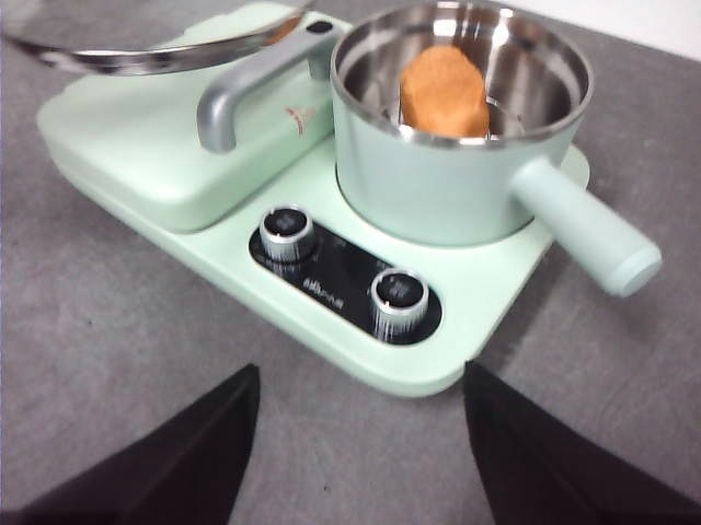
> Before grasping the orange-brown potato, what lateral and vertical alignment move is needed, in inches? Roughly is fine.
2 in right, 2 in up
